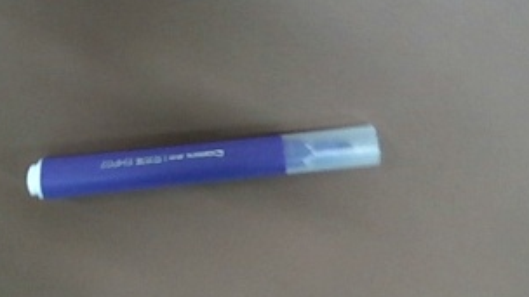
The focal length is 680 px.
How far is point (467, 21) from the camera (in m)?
0.240
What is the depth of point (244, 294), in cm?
28.2
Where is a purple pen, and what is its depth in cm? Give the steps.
Pixel: (202, 162)
Edge pixels: (26, 180), (379, 145)
Size in pixels = sqrt((379 - 26)**2 + (180 - 145)**2) = 355 px
True size ~ 13.3 cm
Distance = focal length * true size / size in pixels = 680 * 13.3 / 355 = 25.5 cm
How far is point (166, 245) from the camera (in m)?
0.273
